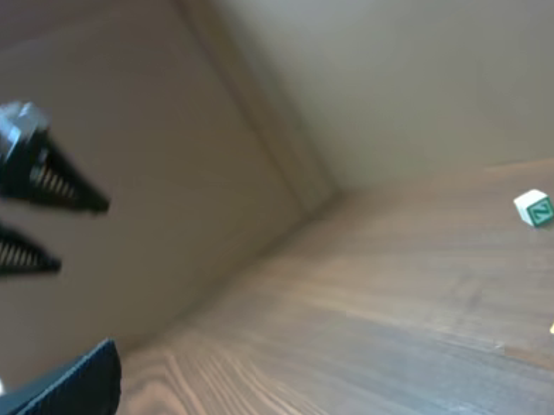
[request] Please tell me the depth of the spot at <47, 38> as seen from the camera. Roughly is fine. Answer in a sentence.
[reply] The camera sees the spot at <47, 38> at a depth of 90 cm.
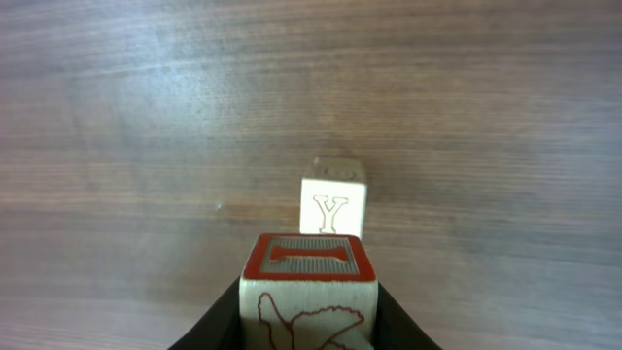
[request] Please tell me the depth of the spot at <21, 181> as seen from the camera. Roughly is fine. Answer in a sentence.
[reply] The camera sees the spot at <21, 181> at a depth of 25 cm.
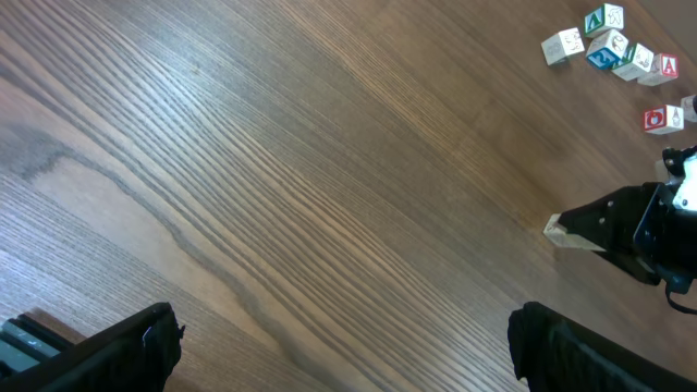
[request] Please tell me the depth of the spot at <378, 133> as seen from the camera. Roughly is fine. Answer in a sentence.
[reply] The camera sees the spot at <378, 133> at a depth of 38 cm.
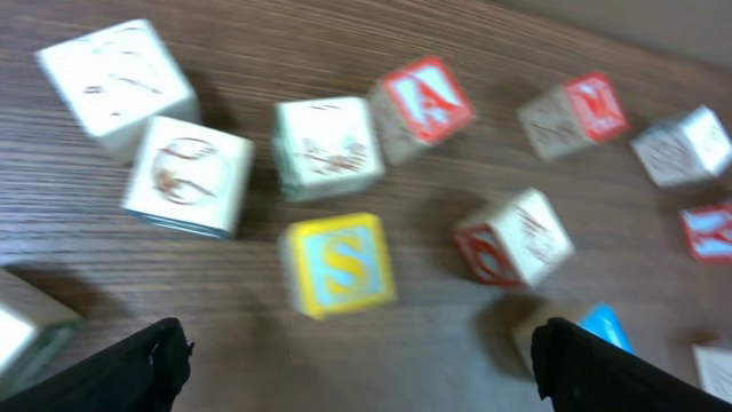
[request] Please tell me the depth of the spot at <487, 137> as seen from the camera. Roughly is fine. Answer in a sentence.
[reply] The camera sees the spot at <487, 137> at a depth of 20 cm.
